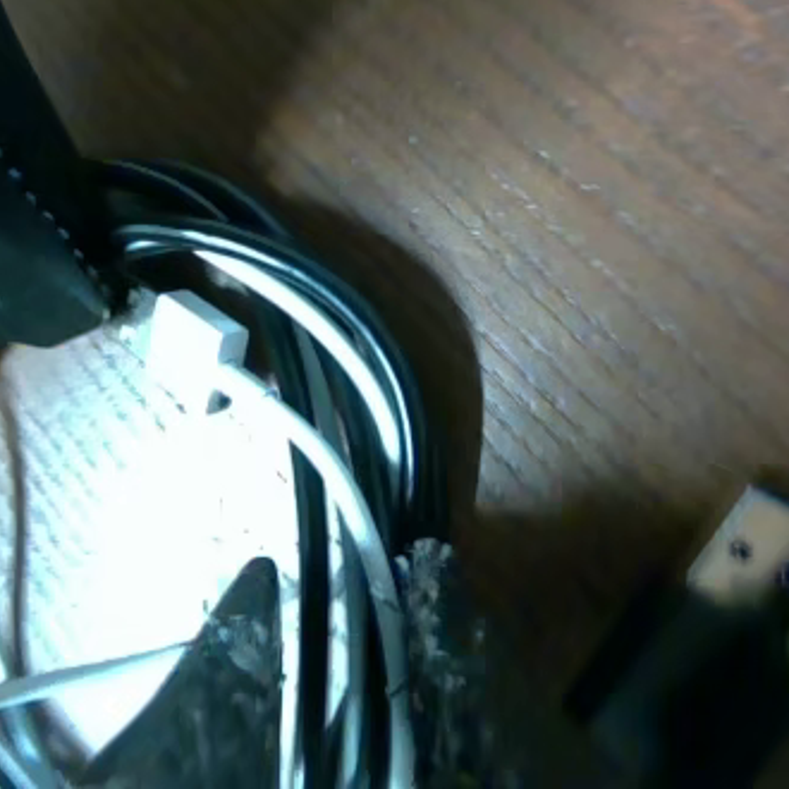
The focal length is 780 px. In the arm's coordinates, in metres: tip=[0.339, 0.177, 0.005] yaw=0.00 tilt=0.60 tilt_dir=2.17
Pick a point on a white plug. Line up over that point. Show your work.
White plug: at (197, 345)
Going straight down, the gripper lands at: (326, 637)
Error right in the image: about -0.020 m
Error up in the image: about 0.036 m
Image right, in the arm's axes = (cos(yaw), sin(yaw)) = (cos(0.00), sin(0.00)) = (1.000, 0.000)
Image up, in the arm's axes = (-sin(yaw), cos(yaw)) = (0.000, 1.000)
Move = error right * image right + error up * image up = -0.020 * (1.000, 0.000) + 0.036 * (0.000, 1.000) = (-0.020, 0.036) m
Target = tip + move = (0.339, 0.177) + (-0.020, 0.036) = (0.319, 0.213) m
Distance to move = sqrt((-0.020)^2 + 0.036^2) = 0.041 m
Lined up before moving (within 0.02 m)? 0.041 >= 0.02, so no
